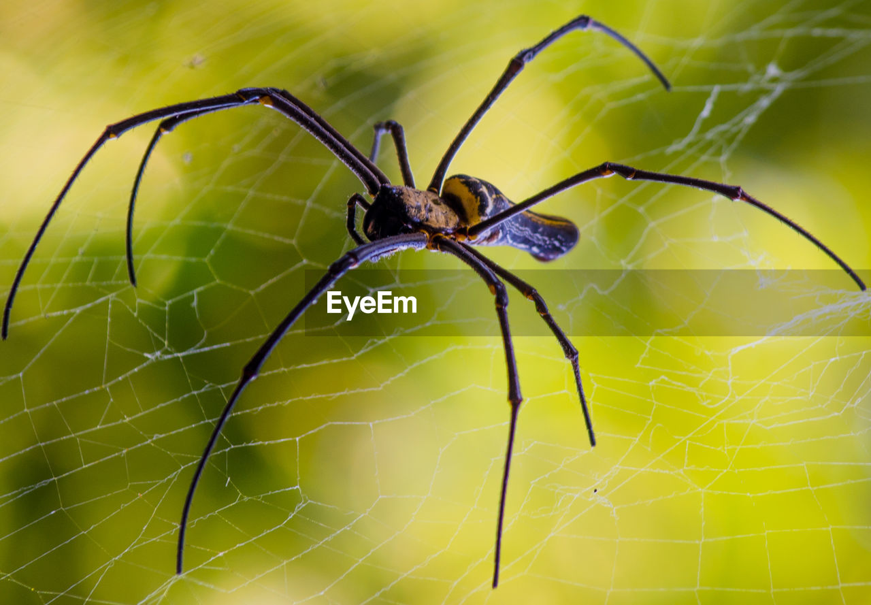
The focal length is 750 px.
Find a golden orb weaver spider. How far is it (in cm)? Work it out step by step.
Pixel: (416, 223)
Opposite edges: (33, 241), (812, 235)
Span in the image = √((812 − 33)² + (241 − 235)²) = 779 px
Actual span ≈ 12.5 cm
Depth = focal length × actual span ÷ span in the image = 750 × 12.5 ÷ 779 = 12.0 cm
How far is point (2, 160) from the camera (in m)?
0.15
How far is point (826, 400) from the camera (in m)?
0.13
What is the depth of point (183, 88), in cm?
17.3
